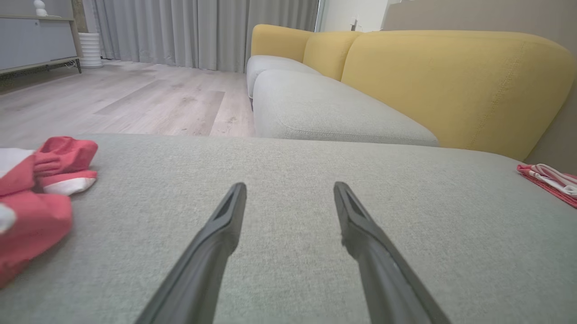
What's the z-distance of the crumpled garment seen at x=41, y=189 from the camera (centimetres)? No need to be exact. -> That's 20 cm.
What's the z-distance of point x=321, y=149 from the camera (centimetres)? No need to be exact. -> That's 38 cm.
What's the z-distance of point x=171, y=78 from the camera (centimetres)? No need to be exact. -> That's 242 cm.
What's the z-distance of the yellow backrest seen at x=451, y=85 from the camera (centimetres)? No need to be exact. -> That's 73 cm.
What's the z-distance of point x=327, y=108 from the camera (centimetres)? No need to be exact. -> That's 70 cm.
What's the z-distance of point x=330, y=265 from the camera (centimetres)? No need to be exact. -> That's 18 cm.
